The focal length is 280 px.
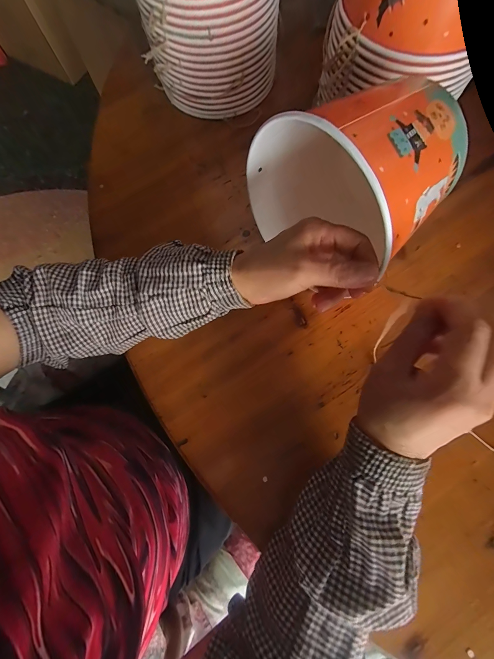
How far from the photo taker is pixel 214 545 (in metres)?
0.427

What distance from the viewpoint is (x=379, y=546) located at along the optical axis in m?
0.180

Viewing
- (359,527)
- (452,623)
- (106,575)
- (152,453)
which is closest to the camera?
(359,527)

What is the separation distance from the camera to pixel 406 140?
196 mm

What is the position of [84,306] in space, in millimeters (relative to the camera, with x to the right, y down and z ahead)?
(-152, -21, 258)

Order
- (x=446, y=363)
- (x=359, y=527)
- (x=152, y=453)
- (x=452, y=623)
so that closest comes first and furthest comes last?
(x=446, y=363), (x=359, y=527), (x=452, y=623), (x=152, y=453)

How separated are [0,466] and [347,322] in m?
0.326

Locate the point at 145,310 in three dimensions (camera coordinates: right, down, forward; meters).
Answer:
(-0.091, -0.017, 0.248)

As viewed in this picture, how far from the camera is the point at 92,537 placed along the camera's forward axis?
21.5cm

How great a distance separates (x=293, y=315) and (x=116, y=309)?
18.6cm

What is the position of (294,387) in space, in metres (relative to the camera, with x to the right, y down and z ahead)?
(0.052, 0.063, 0.300)

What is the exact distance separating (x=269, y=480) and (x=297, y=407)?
0.077 metres

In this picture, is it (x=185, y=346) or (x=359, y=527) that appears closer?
(x=359, y=527)

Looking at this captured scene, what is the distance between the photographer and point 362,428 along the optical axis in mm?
200

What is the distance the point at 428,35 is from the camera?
0.789 ft

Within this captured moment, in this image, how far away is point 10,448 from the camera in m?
0.205

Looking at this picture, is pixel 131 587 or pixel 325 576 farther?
pixel 131 587

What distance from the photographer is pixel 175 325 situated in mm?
264

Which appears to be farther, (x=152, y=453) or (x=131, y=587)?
(x=152, y=453)

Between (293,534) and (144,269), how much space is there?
10.01 inches

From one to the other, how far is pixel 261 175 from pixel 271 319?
5.92 inches

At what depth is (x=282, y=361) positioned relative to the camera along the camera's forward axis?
0.307 meters

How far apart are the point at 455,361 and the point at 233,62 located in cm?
39.9
